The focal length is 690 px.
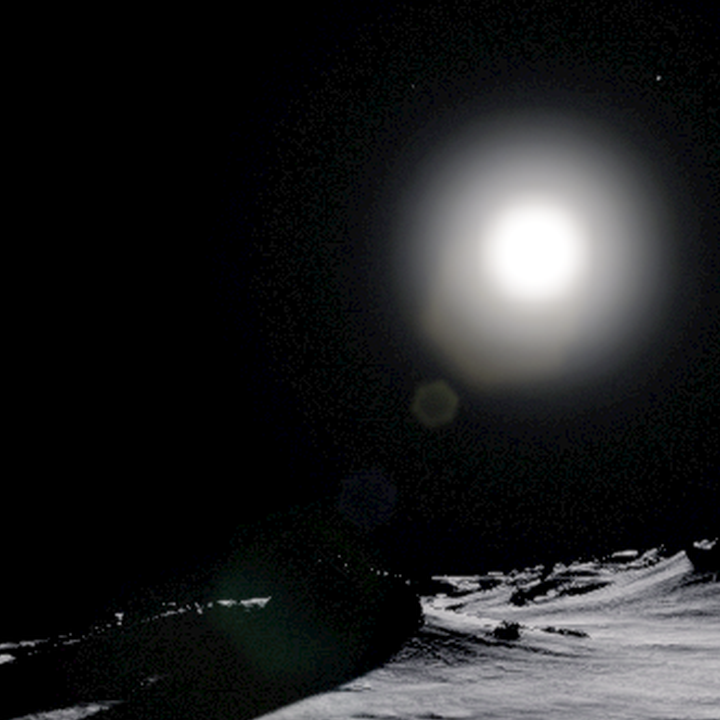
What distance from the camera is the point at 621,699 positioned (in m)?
15.0

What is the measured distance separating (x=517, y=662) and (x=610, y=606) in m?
44.3

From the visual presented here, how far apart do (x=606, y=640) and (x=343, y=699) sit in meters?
16.5

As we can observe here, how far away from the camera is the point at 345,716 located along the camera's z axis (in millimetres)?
14930

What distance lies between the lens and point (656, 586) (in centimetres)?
6746

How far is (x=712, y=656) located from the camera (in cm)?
2368

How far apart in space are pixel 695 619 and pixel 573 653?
81.4ft

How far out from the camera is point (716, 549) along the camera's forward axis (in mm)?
69640

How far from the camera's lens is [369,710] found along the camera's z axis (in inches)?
610

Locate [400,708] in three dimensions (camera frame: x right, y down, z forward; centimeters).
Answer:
(98, 842, 1554)

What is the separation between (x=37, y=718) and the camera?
1902cm

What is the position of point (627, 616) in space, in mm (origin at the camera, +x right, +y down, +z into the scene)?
(20530, 20005, 49525)

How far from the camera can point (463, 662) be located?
22.1 m

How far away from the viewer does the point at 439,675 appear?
2002 cm

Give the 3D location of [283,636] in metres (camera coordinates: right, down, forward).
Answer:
(-2.89, 10.83, 25.63)
